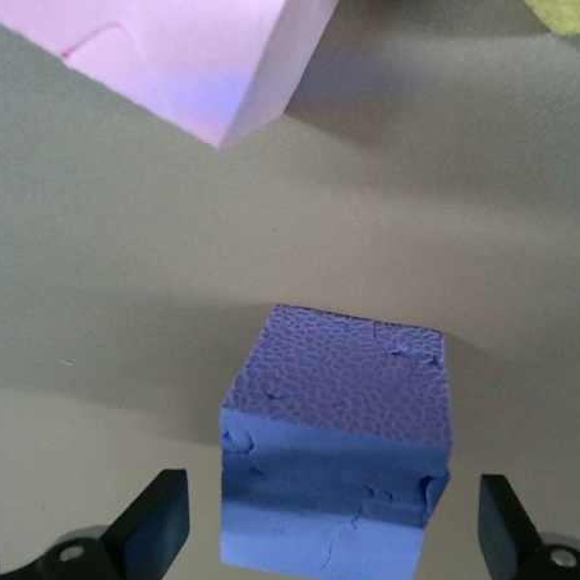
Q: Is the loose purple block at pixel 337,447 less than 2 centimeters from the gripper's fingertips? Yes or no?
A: no
